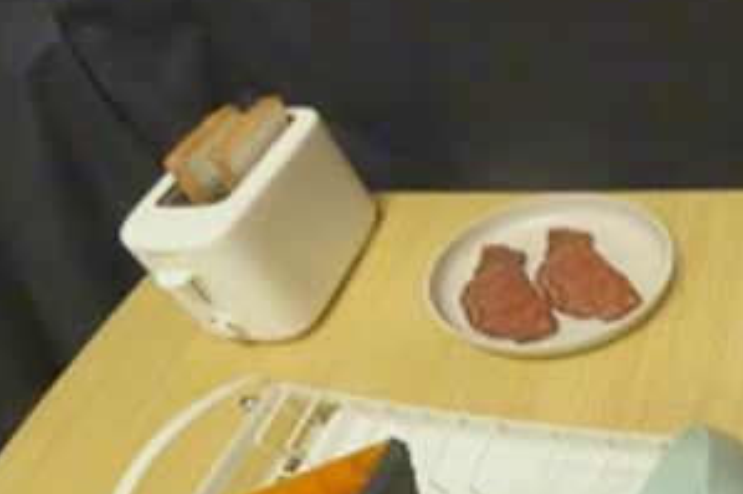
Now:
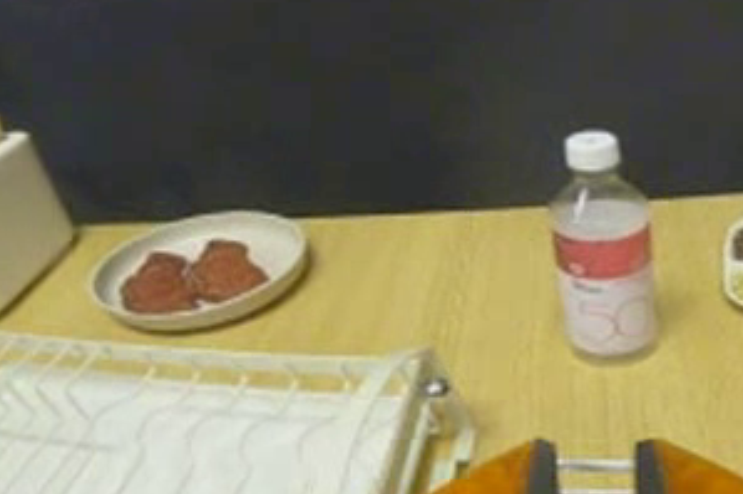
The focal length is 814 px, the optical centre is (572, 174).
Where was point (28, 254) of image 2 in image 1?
[335, 253]
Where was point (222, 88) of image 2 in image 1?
[541, 48]
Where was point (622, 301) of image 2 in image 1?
out of view
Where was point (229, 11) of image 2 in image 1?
out of view
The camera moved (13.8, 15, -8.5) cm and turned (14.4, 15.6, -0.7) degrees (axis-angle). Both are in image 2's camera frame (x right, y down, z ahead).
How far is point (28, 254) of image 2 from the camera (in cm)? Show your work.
Same point in image 1: (335, 253)
Lens distortion: too large to triangulate
Estimated depth ≈ 66.3 cm
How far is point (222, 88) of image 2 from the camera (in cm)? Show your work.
Same point in image 1: (541, 48)
Lens distortion: too large to triangulate
Estimated depth ≈ 77.6 cm
